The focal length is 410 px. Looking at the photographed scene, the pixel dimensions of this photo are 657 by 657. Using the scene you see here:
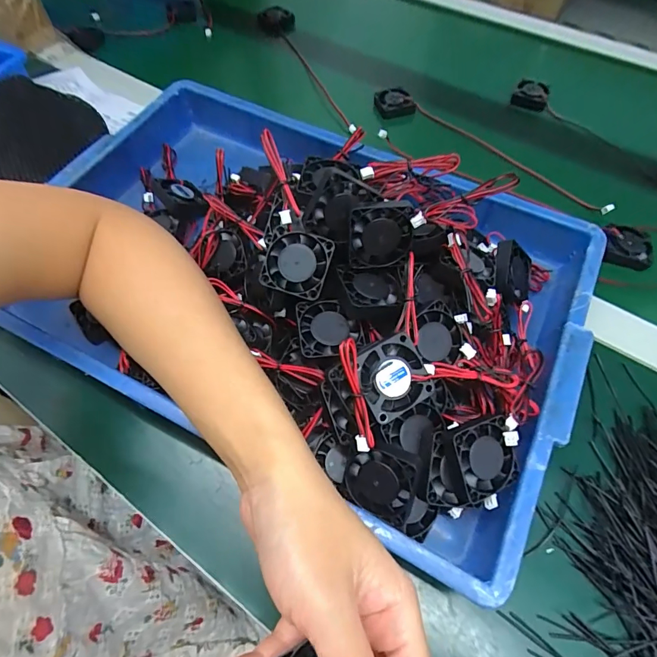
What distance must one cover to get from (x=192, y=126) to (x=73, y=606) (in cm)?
43.3

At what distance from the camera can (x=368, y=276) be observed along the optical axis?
27.0cm

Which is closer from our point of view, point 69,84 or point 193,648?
point 193,648

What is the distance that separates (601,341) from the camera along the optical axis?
1.074 feet

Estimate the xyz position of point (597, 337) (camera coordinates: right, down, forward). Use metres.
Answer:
(0.214, 0.007, 0.328)

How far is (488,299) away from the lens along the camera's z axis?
0.809ft

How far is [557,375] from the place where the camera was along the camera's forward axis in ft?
0.884

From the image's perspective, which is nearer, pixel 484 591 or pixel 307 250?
pixel 484 591

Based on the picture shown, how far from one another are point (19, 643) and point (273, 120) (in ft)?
1.351

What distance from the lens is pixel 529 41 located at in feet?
2.291

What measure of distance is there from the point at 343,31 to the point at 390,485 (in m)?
0.922

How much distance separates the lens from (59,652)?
200 millimetres

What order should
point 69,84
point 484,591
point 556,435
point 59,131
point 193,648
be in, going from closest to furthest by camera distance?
point 484,591, point 556,435, point 193,648, point 59,131, point 69,84

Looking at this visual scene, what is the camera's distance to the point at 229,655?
321mm

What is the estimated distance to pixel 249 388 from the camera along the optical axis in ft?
0.711

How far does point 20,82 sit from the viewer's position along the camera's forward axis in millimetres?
415

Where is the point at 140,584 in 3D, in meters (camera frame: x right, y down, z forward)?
(-0.113, 0.153, 0.247)

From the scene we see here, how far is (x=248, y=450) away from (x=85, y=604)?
128mm

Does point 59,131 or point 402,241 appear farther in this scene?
point 59,131

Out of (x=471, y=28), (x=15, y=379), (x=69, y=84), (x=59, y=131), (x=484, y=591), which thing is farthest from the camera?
(x=471, y=28)

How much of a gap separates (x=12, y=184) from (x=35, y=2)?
47.9cm

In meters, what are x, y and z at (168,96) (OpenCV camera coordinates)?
(-0.161, -0.234, 0.415)

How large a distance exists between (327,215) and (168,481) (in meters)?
0.207
